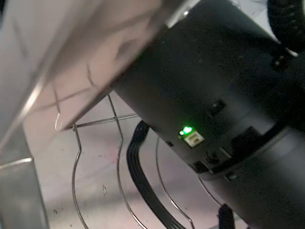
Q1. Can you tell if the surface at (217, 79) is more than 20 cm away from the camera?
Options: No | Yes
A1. No

